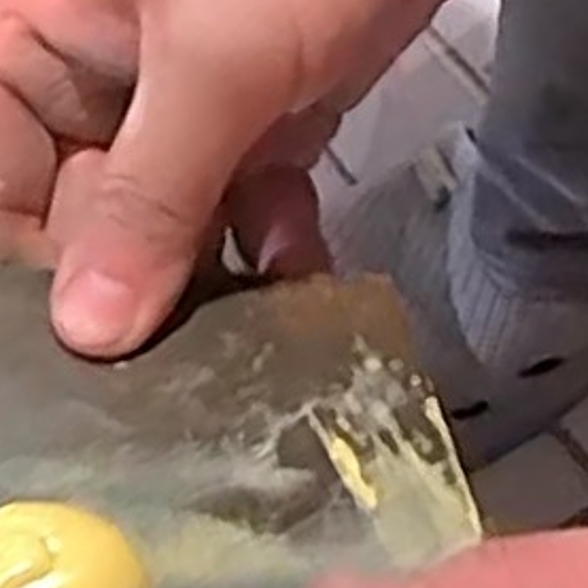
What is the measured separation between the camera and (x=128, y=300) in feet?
0.811

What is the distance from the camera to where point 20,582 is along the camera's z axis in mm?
205

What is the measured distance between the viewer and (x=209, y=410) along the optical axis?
24.9cm

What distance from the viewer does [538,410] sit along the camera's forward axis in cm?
53.6

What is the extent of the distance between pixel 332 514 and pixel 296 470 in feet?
0.033

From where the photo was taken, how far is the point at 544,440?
0.543m

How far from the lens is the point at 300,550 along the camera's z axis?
234mm

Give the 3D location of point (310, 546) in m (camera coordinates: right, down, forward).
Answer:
(0.003, 0.042, 0.234)

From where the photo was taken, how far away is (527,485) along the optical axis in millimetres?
536

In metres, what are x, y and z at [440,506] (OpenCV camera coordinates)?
(0.025, 0.037, 0.248)

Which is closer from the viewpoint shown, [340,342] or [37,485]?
[37,485]

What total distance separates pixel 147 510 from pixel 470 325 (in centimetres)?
28.7

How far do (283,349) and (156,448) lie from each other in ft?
0.114

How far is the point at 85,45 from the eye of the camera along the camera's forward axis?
9.85 inches

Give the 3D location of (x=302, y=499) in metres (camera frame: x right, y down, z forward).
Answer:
(0.001, 0.035, 0.241)

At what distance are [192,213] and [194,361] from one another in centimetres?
2.9

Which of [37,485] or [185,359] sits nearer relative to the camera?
[37,485]

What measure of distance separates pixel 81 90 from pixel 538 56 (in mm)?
168

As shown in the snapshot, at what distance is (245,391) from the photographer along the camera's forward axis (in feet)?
0.833
